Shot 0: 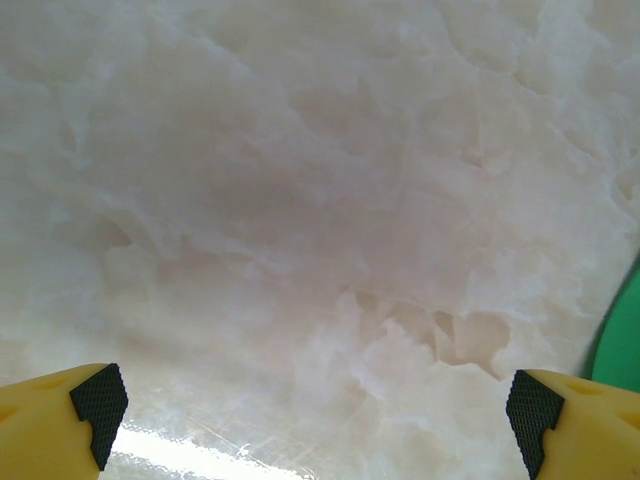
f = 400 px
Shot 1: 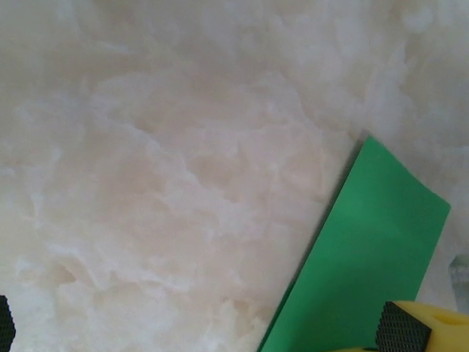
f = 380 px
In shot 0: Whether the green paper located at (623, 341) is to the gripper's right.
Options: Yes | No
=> Yes
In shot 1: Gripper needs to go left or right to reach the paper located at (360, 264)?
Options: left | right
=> right
